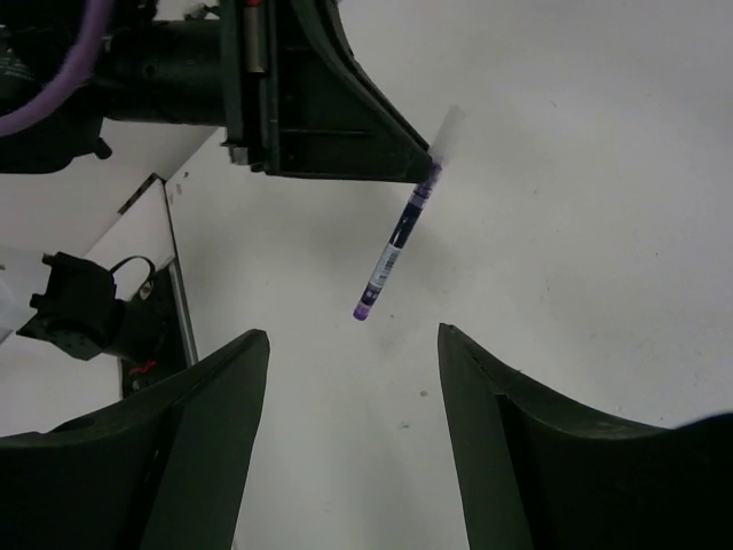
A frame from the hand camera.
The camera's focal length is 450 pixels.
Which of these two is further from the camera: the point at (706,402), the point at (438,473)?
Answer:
point at (438,473)
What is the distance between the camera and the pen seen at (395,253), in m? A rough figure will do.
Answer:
0.26
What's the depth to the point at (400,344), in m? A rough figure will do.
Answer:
0.36
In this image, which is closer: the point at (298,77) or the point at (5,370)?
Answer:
point at (298,77)
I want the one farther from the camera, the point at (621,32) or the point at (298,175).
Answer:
point at (621,32)
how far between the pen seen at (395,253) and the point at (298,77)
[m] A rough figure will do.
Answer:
0.11
